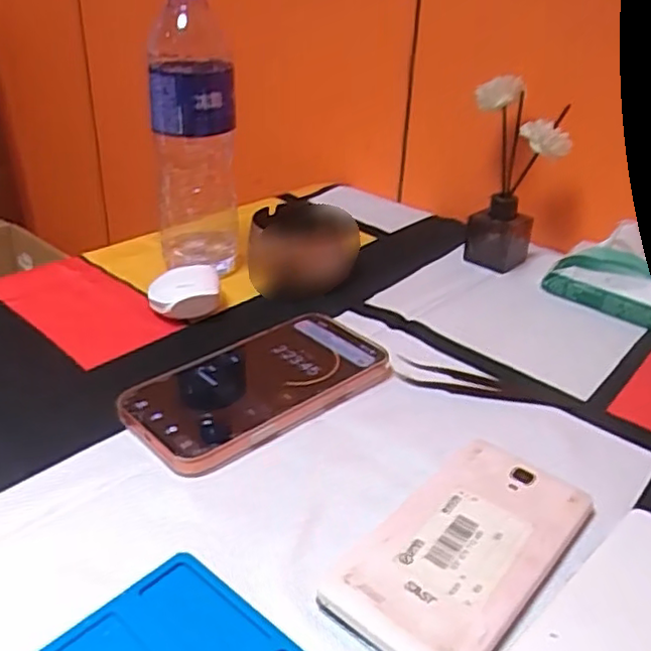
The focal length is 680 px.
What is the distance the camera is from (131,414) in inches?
15.68

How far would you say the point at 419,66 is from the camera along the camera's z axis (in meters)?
0.692

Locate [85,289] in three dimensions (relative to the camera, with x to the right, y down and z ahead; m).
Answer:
(-0.195, -0.029, 0.553)

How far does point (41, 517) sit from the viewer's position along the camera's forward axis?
335 millimetres

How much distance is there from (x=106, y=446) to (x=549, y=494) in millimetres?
241

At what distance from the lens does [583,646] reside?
0.913 feet

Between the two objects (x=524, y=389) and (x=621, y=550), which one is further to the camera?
(x=524, y=389)

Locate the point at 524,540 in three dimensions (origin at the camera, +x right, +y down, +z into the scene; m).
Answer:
(0.094, 0.102, 0.323)

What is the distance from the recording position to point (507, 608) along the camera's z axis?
0.290 metres

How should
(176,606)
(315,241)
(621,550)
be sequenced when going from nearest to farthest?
(176,606) < (621,550) < (315,241)

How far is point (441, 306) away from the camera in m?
0.566

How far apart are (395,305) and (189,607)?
32.0cm

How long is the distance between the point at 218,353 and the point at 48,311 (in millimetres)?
166

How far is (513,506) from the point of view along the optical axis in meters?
0.343

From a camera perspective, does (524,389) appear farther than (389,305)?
No

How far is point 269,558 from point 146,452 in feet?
0.336

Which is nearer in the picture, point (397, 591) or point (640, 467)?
point (397, 591)

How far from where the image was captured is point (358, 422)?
0.411 meters

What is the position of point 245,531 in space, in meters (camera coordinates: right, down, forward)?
(-0.039, 0.101, 0.334)

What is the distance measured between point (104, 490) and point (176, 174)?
26.3cm

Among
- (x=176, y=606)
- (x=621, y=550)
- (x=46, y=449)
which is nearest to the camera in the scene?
(x=176, y=606)

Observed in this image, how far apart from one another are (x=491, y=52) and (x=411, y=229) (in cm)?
20.5

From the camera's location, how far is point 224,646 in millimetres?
275
